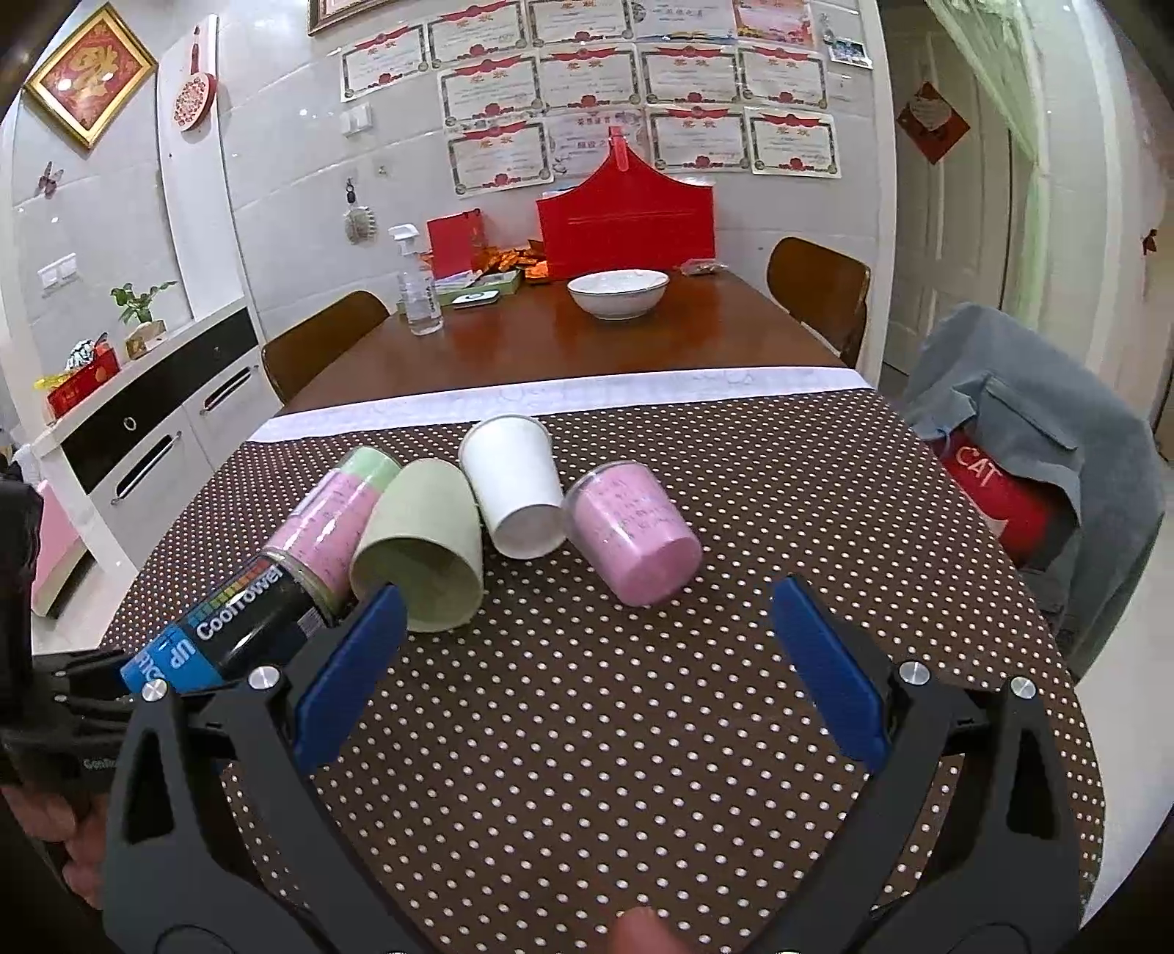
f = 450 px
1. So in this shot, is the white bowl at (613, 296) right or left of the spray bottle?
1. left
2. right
2
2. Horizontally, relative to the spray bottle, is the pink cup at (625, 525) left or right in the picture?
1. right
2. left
1
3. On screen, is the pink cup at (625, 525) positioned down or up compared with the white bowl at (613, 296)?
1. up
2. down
2
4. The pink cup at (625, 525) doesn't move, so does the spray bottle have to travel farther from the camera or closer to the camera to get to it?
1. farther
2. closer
2
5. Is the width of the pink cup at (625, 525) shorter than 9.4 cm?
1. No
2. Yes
2
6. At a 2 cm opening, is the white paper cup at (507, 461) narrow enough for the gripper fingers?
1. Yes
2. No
2
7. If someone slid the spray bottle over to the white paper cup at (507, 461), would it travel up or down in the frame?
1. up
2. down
2
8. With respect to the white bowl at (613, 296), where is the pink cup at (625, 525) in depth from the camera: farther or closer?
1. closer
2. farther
1
